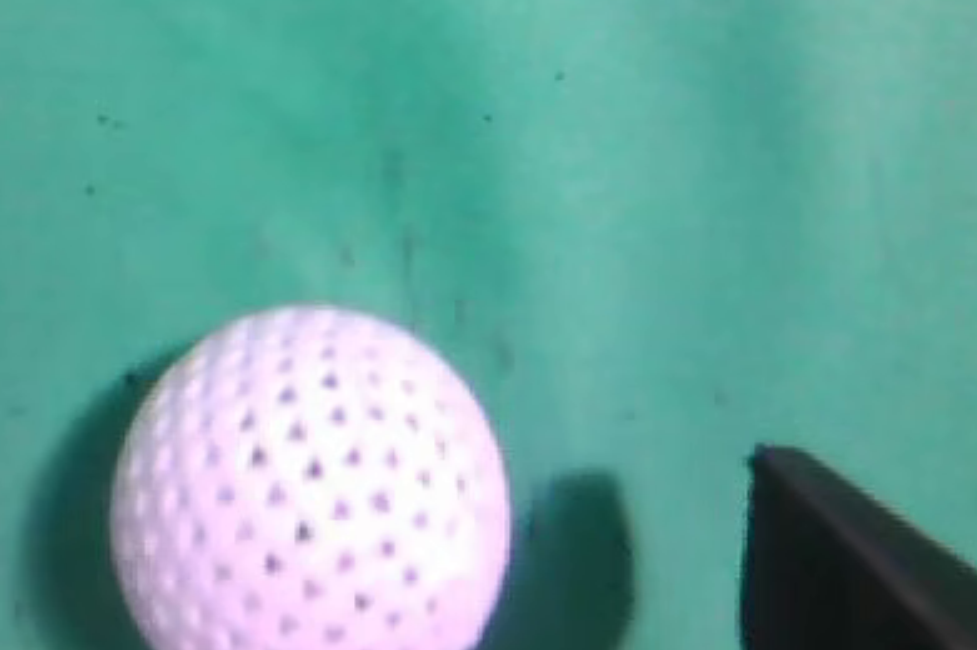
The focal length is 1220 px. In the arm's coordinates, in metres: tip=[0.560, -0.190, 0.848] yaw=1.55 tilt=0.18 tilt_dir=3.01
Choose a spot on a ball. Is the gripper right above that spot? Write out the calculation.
Ball: at (311, 516)
Spot straight below the gripper: (308, 432)
Error right in the image ~ 0.000 m
Error up in the image ~ -0.004 m
Image right, in the arm's axes = (cos(yaw), sin(yaw)) = (cos(1.55), sin(1.55)) = (0.021, 1.000)
Image up, in the arm's axes = (-sin(yaw), cos(yaw)) = (-1.000, 0.021)
Move = error right * image right + error up * image up = 0.000 * (0.021, 1.000) + (-0.004) * (-1.000, 0.021) = (0.004, 0.000) m
New position = tip + move = (0.560, -0.190) + (0.004, 0.000) = (0.564, -0.190) m
Length of the move = sqrt(0.004**2 + 0.000**2) = 0.004 m
Lined up (within 0.02 m)? 0.004 < 0.02, so yes
